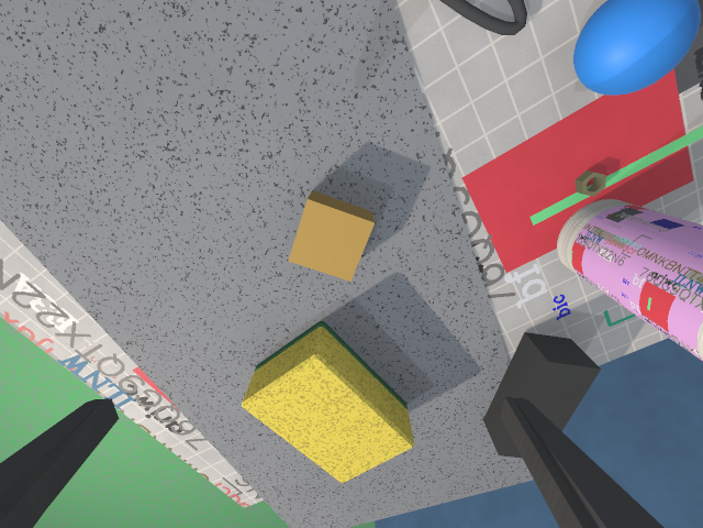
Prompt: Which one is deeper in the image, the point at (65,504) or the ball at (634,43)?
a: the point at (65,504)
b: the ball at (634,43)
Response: a

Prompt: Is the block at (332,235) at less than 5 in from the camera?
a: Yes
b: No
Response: b

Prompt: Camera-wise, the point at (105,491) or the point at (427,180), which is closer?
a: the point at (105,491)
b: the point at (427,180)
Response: b

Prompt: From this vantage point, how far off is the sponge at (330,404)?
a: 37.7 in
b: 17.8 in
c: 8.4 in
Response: c

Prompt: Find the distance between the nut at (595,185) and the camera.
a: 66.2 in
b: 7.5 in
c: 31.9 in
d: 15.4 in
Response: b

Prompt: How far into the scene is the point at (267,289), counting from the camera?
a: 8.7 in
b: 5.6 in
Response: a

